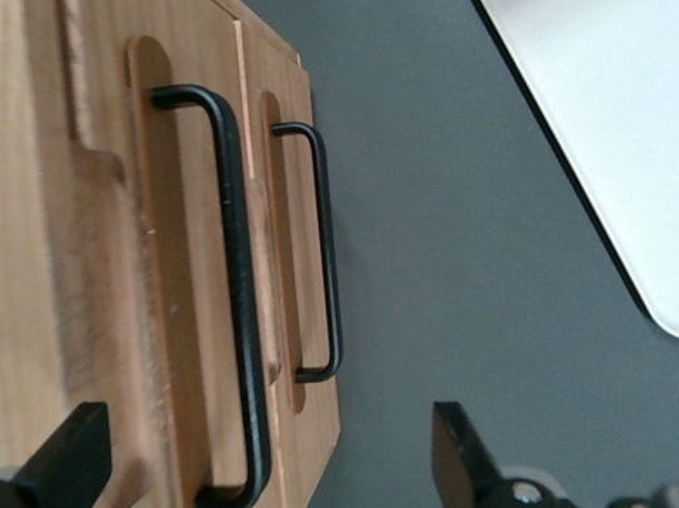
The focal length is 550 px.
distance point 44,40 and point 114,108
Answer in mm.
33
Looking at this photo, what's the depth of point 410,429? Answer in mm.
490
Between point 44,40 and point 628,59, which is nearer the lens?
point 44,40
Pick the farther one: point 555,288 or point 114,108.
point 555,288
How far is point 353,299 from me, looking through this camera? Answer in mm.
488
200 mm — is point 491,103 closer than that to the camera? Write 1 for yes and 0 for no.
0
